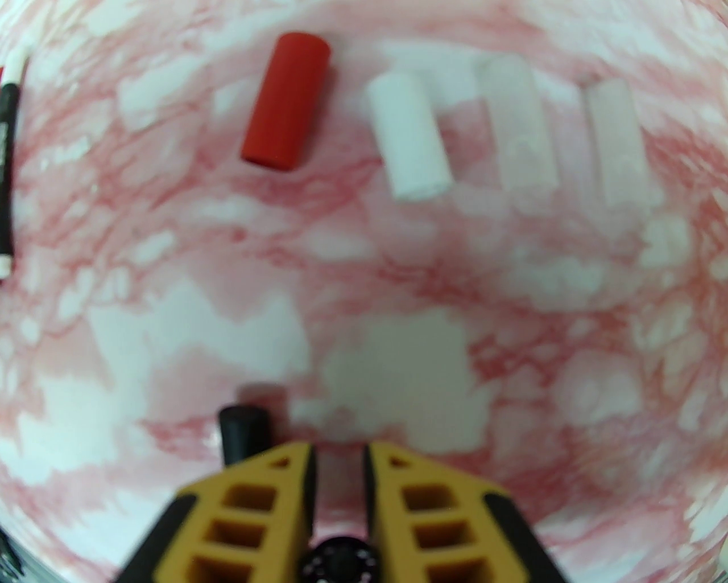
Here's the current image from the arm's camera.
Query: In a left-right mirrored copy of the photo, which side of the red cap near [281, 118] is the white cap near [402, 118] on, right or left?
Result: left
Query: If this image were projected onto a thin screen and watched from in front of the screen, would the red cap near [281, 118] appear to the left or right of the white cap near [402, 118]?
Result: left
